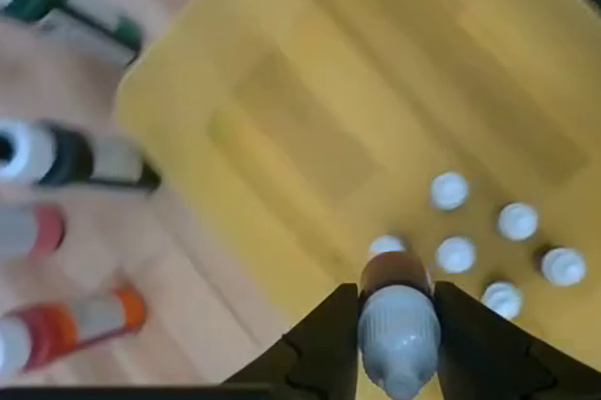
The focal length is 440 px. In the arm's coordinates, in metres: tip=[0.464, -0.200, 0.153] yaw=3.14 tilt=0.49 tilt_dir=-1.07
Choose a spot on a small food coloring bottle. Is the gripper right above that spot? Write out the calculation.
Small food coloring bottle: pixel (395, 282)
Spot straight below the gripper: (400, 305)
Offset right in the image ≈ 0.001 m
Offset up in the image ≈ 0.006 m
Image right, in the arm's axes = (cos(yaw), sin(yaw)) = (cos(3.14), sin(3.14)) = (-1.000, 0.002)
Image up, in the arm's axes = (-sin(yaw), cos(yaw)) = (-0.002, -1.000)
Move = offset right · image right + offset up · image up = 0.001 · (-1.000, 0.002) + 0.006 · (-0.002, -1.000) = (-0.001, -0.006) m
New position = tip + move = (0.464, -0.200) + (-0.001, -0.006) = (0.463, -0.206) m
Length of the move = √((-0.001)² + (-0.006)²) = 0.006 m
Lined up (within 0.02 m)? 0.006 < 0.02, so yes
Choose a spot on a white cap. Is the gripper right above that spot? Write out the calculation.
White cap: pixel (396, 336)
Spot straight below the gripper: (400, 305)
Offset right in the image ≈ 0.003 m
Offset up in the image ≈ -0.003 m
Image right, in the arm's axes = (cos(yaw), sin(yaw)) = (cos(3.14), sin(3.14)) = (-1.000, 0.002)
Image up, in the arm's axes = (-sin(yaw), cos(yaw)) = (-0.002, -1.000)
Move = offset right · image right + offset up · image up = 0.003 · (-1.000, 0.002) + (-0.003) · (-0.002, -1.000) = (-0.003, 0.003) m
New position = tip + move = (0.464, -0.200) + (-0.003, 0.003) = (0.461, -0.197) m
Length of the move = √((-0.003)² + 0.003²) = 0.004 m
Lined up (within 0.02 m)? 0.004 < 0.02, so yes
